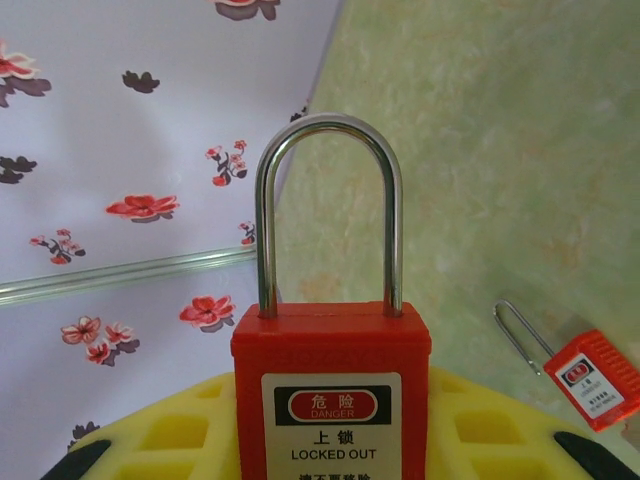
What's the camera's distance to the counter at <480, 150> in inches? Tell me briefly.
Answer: The camera is 12 inches from the counter at <480, 150>.
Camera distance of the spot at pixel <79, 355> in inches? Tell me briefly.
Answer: Approximately 29 inches.
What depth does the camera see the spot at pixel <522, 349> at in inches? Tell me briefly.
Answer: Around 11 inches.
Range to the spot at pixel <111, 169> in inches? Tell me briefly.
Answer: 23 inches, roughly.
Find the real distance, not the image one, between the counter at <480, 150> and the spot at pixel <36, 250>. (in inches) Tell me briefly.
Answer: About 30 inches.
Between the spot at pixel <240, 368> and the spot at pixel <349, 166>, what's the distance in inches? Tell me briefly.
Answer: Roughly 17 inches in a straight line.
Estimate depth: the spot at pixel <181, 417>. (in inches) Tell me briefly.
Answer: Close to 3 inches.
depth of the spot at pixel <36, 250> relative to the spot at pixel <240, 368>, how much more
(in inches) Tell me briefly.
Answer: Looks like 24 inches.
